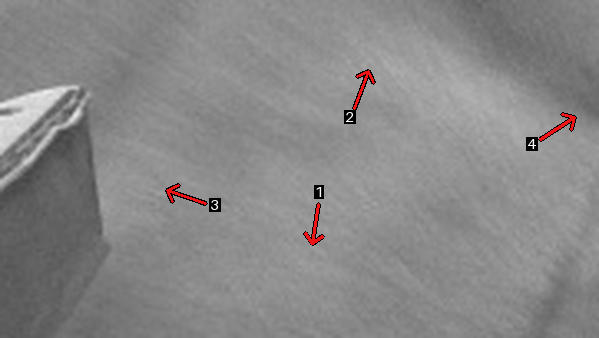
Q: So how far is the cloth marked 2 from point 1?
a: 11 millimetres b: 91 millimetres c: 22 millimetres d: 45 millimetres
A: d
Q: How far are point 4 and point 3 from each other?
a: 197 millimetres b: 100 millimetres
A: b
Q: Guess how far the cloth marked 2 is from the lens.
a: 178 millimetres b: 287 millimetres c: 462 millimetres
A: a
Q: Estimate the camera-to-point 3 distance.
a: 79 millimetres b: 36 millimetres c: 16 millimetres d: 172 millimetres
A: d
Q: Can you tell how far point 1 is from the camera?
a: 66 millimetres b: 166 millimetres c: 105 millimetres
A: b
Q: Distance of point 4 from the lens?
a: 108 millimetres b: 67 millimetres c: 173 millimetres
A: c
